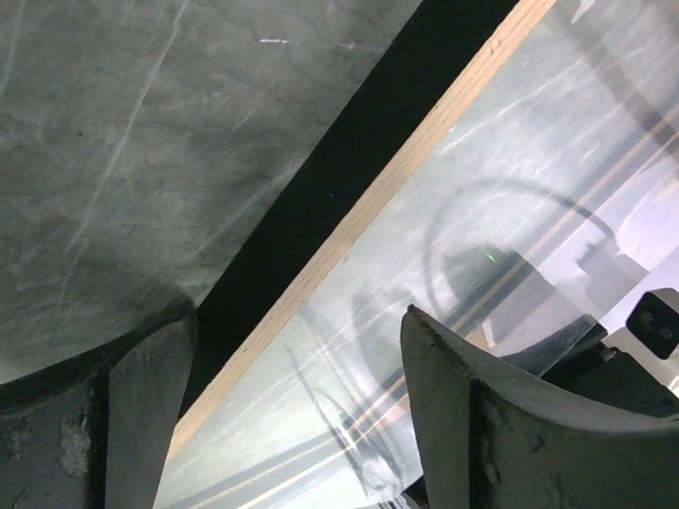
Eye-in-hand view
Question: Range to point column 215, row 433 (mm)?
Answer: 251 mm

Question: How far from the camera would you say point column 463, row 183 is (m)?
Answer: 0.219 m

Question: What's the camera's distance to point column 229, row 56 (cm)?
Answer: 9.2 cm

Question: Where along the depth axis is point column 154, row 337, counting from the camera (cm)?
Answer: 11.6 cm

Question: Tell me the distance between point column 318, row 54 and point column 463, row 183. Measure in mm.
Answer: 128 mm

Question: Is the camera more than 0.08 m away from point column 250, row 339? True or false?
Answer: True

